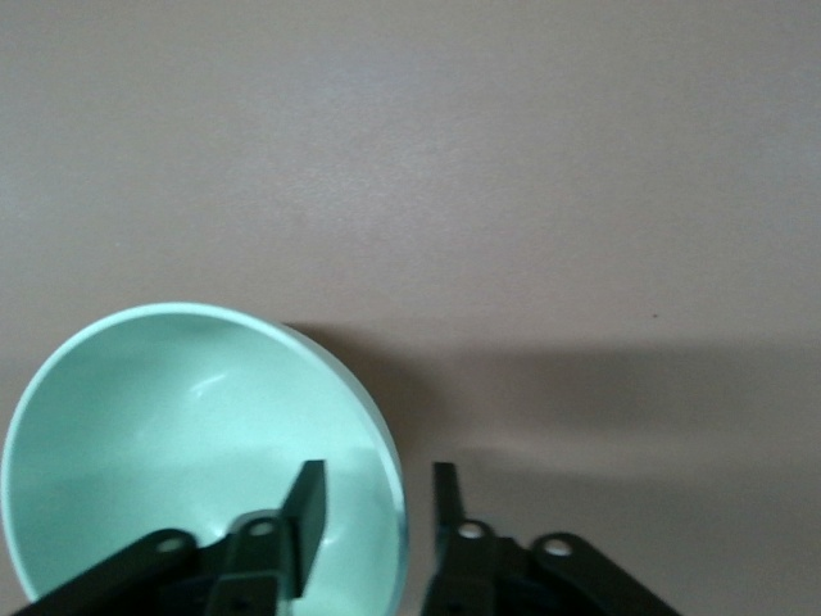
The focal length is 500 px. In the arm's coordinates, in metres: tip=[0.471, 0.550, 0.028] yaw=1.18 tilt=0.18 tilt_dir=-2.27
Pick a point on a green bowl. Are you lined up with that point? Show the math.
Green bowl: pixel (177, 416)
Spot straight below the gripper: (400, 455)
Gap right in the image ~ -0.087 m
Gap up in the image ~ 0.016 m
Image right, in the arm's axes = (cos(yaw), sin(yaw)) = (cos(1.18), sin(1.18)) = (0.381, 0.925)
Image up, in the arm's axes = (-sin(yaw), cos(yaw)) = (-0.925, 0.381)
Move = gap right * image right + gap up * image up = -0.087 * (0.381, 0.925) + 0.016 * (-0.925, 0.381) = (-0.048, -0.074) m
New position = tip + move = (0.471, 0.550) + (-0.048, -0.074) = (0.423, 0.476) m
Distance to move = sqrt((-0.048)**2 + (-0.074)**2) = 0.088 m
Lined up (within 0.02 m)? 0.088 >= 0.02, so no
